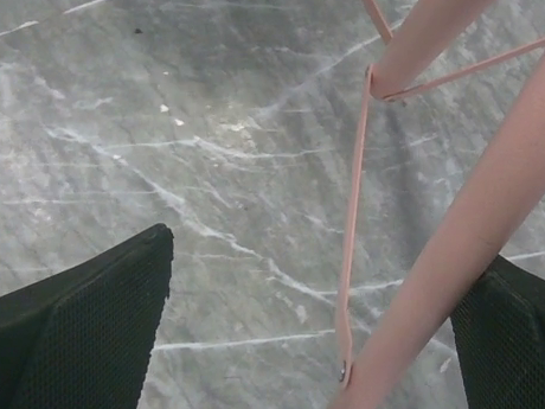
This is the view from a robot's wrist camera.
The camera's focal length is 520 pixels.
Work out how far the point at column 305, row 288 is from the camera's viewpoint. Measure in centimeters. 27.9
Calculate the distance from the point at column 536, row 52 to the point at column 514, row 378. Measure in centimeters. 26.2
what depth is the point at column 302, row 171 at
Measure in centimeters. 28.2
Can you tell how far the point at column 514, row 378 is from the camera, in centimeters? 9.0
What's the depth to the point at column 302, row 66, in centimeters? 28.5
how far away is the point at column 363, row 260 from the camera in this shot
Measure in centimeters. 28.1
